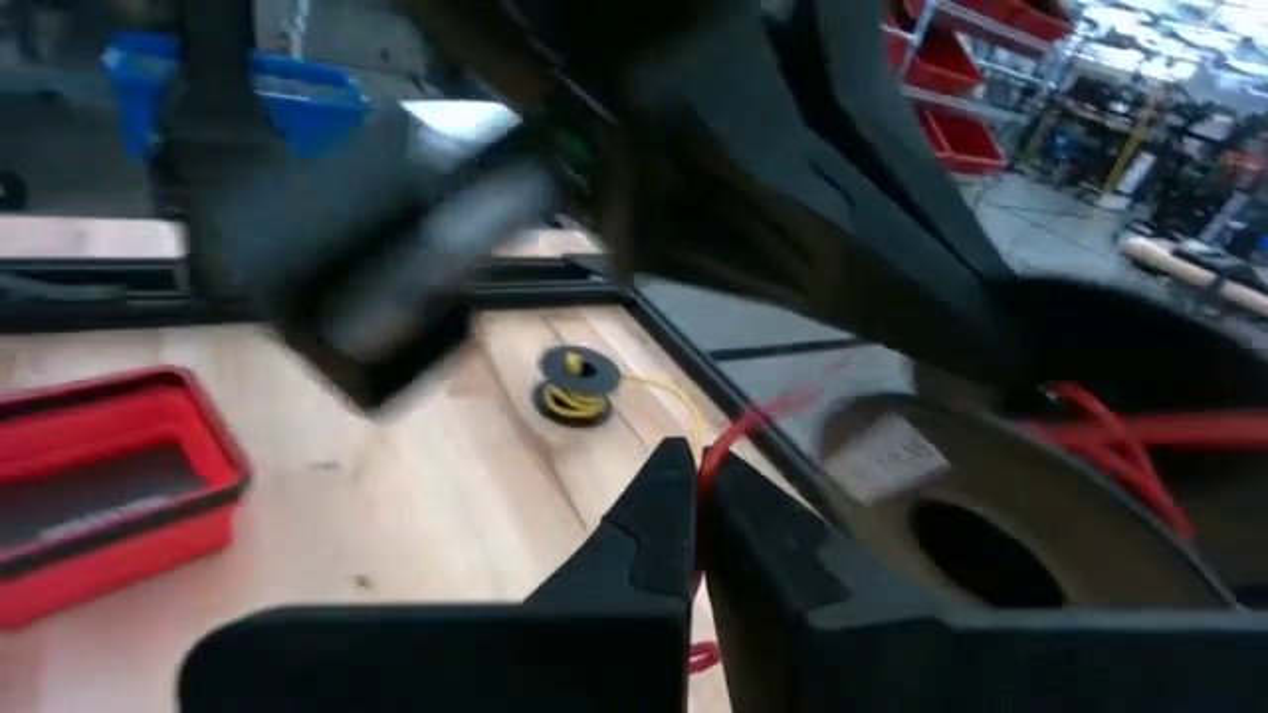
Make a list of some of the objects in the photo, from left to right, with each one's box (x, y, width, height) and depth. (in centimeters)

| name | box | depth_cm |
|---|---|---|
| red storage bin | [0, 368, 248, 260] | 34.8 |
| black yellow wire spool | [533, 347, 89, 81] | 49.2 |
| large brown cable reel | [820, 394, 412, 214] | 11.1 |
| large brown cable reel | [913, 277, 355, 327] | 9.6 |

